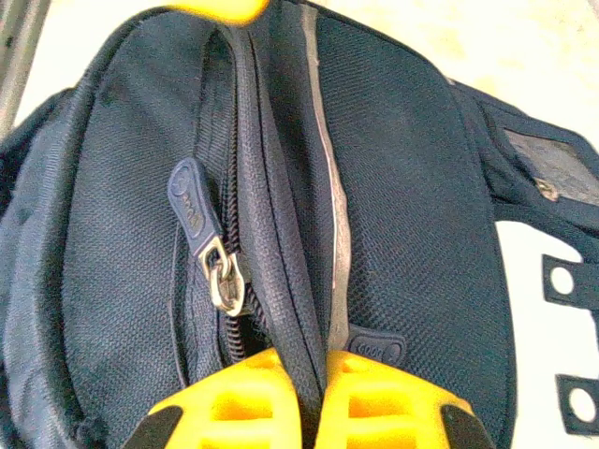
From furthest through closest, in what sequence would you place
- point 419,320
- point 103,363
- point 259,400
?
point 419,320
point 103,363
point 259,400

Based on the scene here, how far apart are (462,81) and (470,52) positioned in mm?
57

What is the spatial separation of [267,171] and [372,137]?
84 mm

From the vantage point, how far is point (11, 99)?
0.300 meters

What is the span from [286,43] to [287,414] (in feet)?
0.454

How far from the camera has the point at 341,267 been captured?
0.120 metres

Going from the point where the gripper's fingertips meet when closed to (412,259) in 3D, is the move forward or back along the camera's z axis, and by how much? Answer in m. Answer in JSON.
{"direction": "forward", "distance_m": 0.047}

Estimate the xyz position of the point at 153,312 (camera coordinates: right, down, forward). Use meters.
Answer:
(-0.044, 0.025, 0.109)

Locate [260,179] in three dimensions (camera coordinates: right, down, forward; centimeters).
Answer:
(-0.9, -1.2, 8.8)

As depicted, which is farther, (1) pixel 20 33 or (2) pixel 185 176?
(1) pixel 20 33

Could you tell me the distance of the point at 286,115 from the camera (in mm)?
134

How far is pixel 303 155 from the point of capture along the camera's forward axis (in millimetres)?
130

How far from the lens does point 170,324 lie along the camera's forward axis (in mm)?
107

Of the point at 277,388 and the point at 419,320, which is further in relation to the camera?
the point at 419,320

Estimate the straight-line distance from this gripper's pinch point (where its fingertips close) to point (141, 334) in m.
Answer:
0.048

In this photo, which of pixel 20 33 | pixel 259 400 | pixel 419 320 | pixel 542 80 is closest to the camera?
pixel 259 400

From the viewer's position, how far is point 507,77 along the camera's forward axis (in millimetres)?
441

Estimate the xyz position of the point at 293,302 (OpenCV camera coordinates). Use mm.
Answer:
(-1, 16, 79)

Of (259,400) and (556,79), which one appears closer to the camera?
(259,400)

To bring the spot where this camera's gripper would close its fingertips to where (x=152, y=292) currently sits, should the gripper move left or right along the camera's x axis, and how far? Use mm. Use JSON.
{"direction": "left", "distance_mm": 45}

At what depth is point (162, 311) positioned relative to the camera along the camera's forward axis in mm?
109

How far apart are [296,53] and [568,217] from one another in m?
0.190

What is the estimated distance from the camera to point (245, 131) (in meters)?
0.093

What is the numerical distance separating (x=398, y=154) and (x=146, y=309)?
0.396 ft

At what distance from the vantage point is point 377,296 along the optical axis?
12.5cm

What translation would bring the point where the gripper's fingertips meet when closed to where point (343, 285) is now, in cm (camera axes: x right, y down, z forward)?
(1.4, -1.7, 2.5)

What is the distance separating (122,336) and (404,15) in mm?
490
